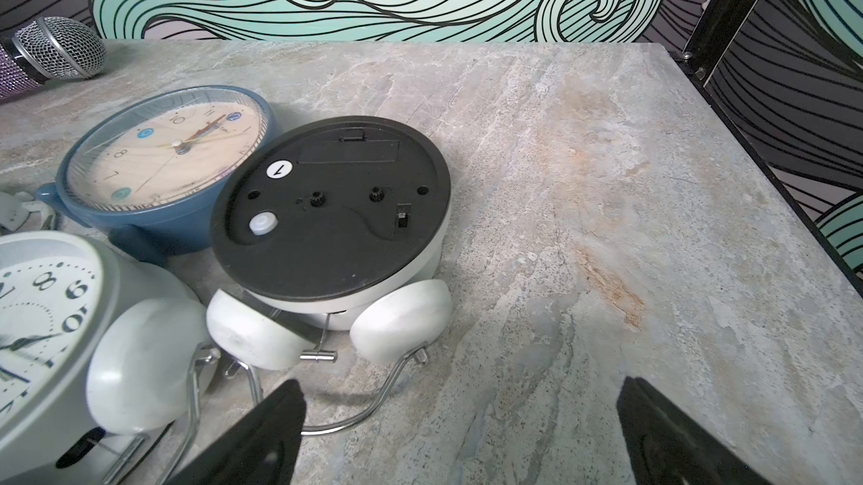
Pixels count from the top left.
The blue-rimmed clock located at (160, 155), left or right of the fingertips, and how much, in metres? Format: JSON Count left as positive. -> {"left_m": 0.21}
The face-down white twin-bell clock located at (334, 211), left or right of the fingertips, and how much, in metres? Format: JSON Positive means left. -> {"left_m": 0.06}
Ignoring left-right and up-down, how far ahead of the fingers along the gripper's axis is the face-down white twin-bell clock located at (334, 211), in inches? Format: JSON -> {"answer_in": 3}
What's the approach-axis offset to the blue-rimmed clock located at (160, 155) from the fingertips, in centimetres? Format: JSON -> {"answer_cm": 15}
